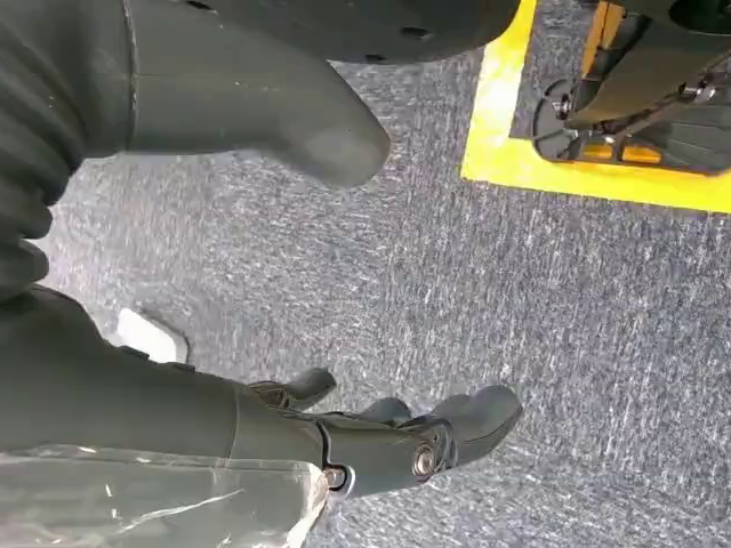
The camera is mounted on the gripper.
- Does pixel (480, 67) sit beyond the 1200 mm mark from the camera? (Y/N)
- N
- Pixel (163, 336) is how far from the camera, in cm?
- About 109.8 cm.
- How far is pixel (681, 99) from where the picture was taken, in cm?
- Pixel (681, 99) sits about 32.8 cm away.
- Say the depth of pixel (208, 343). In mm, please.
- 1042 mm from the camera.
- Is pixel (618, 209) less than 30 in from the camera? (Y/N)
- Y
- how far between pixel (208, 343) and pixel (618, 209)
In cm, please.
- Approximately 81.8 cm.
